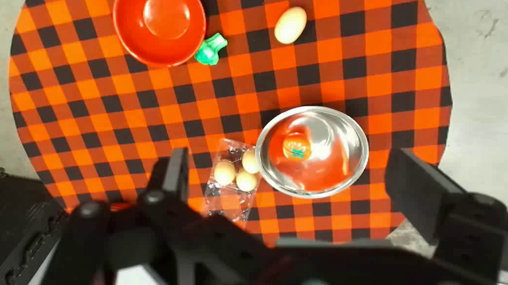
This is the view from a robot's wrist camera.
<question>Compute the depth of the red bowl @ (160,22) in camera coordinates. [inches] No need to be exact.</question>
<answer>26</answer>
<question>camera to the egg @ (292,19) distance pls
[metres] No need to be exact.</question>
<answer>0.59</answer>
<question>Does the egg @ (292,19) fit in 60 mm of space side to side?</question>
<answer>yep</answer>
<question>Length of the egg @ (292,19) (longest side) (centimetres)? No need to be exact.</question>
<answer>6</answer>
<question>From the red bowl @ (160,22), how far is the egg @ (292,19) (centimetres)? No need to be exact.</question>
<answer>24</answer>
